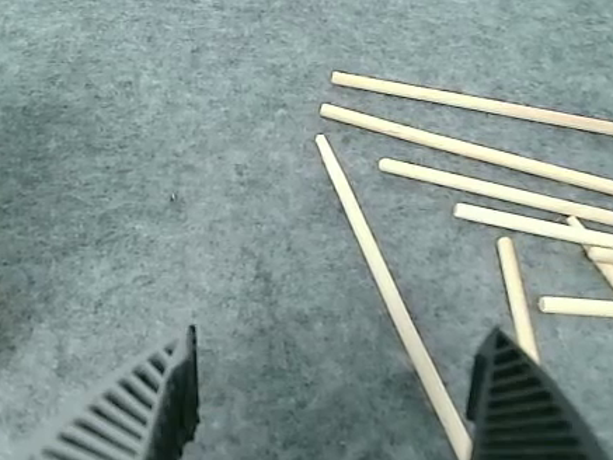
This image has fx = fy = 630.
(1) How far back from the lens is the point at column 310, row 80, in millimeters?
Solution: Approximately 264mm
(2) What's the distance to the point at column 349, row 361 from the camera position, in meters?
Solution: Approximately 0.202m
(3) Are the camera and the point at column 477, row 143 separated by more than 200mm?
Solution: Yes
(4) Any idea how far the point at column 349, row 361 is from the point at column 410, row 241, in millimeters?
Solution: Approximately 50mm
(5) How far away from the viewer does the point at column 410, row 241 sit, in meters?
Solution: Approximately 0.227m
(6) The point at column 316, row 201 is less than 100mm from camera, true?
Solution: No
